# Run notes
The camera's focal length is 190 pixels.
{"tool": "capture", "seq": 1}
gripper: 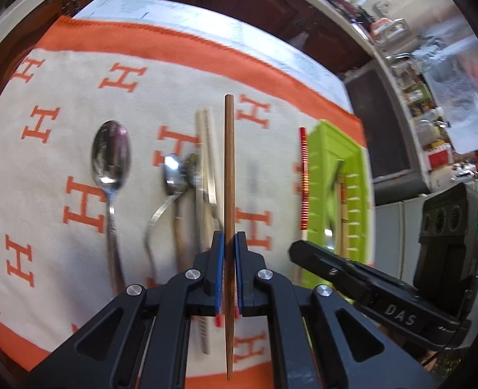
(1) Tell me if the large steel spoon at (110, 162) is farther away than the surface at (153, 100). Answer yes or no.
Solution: no
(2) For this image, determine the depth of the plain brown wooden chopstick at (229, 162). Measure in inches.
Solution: 5.0 inches
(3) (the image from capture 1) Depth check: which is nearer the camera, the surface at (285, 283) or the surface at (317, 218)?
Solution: the surface at (285, 283)
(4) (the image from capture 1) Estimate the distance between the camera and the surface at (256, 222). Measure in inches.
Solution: 8.1 inches
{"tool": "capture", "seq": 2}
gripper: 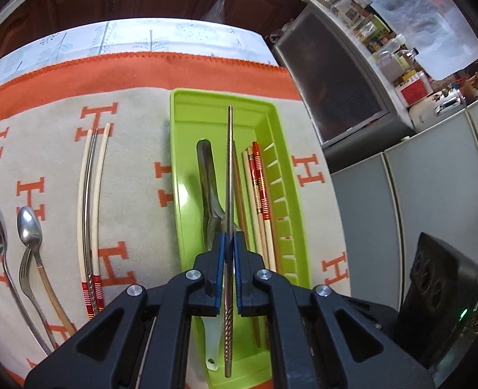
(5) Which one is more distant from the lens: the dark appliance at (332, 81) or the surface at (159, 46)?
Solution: the dark appliance at (332, 81)
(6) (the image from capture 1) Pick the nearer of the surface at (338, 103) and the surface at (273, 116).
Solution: the surface at (273, 116)
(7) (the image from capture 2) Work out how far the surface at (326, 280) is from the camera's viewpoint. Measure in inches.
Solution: 8.8 inches
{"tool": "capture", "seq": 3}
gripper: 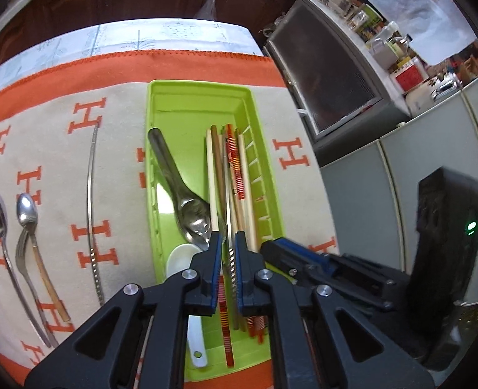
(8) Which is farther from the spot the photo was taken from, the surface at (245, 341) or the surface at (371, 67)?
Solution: the surface at (371, 67)
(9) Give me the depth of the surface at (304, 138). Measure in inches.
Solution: 10.4 inches
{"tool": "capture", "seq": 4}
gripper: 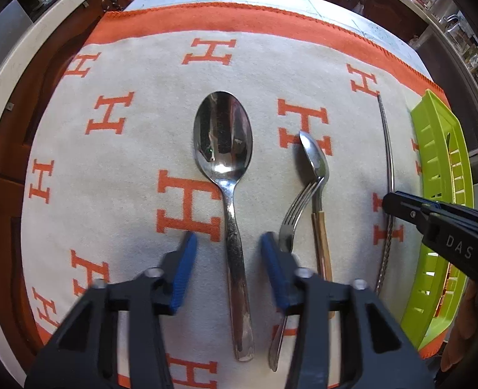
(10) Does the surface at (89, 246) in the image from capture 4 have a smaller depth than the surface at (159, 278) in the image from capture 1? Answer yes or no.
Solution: yes
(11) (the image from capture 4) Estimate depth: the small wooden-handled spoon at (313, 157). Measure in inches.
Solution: 4.9 inches
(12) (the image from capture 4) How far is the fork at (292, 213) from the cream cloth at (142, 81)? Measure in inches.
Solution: 6.6 inches
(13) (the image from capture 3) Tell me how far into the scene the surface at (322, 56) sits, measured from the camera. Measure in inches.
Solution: 19.4 inches
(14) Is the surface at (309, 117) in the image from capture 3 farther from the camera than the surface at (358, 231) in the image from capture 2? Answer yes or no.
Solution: yes
